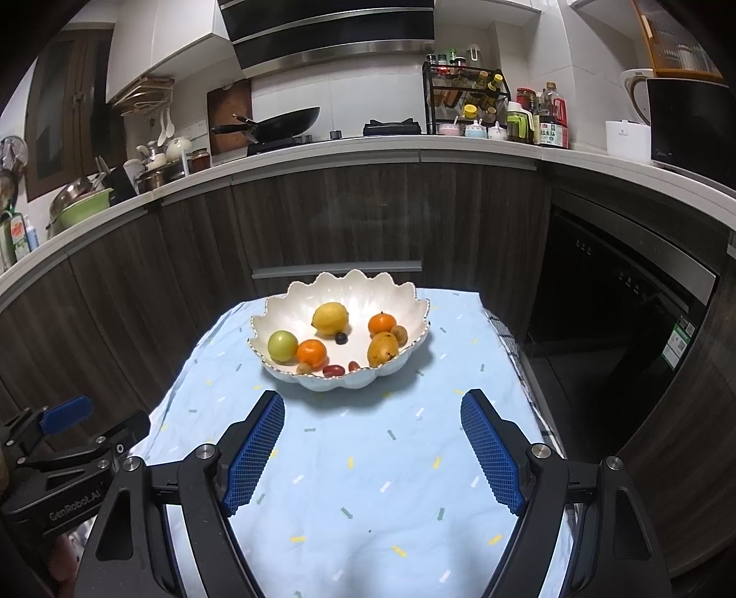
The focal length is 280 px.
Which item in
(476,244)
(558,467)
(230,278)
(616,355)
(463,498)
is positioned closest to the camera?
(558,467)

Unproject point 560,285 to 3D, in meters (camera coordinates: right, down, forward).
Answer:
(0.536, -0.088, 0.678)

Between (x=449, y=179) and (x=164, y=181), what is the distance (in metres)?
1.409

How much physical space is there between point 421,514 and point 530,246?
32.88 inches

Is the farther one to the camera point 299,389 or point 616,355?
point 616,355

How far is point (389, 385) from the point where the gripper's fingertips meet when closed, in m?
0.267

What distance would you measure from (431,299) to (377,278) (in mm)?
120

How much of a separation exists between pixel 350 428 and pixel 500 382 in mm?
211

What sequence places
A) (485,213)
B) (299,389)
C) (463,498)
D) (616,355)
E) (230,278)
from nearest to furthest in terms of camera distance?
(463,498), (299,389), (616,355), (485,213), (230,278)

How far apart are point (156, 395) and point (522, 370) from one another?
1.155m

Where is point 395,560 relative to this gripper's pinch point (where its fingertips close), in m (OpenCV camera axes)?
(0.020, 0.186, 0.060)

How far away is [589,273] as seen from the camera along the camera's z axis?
527mm

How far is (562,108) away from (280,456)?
111.5 cm

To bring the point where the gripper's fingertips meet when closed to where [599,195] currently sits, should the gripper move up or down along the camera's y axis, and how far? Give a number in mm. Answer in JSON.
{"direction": "up", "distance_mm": 306}

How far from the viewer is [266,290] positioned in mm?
962

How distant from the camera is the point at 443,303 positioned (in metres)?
0.547

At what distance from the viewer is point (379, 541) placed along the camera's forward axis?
0.208 meters

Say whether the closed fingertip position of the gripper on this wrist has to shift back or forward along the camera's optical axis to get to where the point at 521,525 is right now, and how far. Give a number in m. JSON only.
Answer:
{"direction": "back", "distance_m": 0.081}

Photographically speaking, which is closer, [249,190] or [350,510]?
[350,510]

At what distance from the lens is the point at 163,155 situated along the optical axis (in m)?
1.019

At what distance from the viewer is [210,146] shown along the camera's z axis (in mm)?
1101

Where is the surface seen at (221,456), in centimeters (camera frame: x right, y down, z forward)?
(-4.7, 4.3, 7.2)

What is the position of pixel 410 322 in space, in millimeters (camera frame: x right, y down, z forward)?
(61, 9, 457)

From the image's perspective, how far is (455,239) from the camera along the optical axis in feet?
2.661

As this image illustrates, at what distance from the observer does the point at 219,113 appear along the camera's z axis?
3.317ft

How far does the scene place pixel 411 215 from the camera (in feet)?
2.575

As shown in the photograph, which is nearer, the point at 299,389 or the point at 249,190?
the point at 299,389
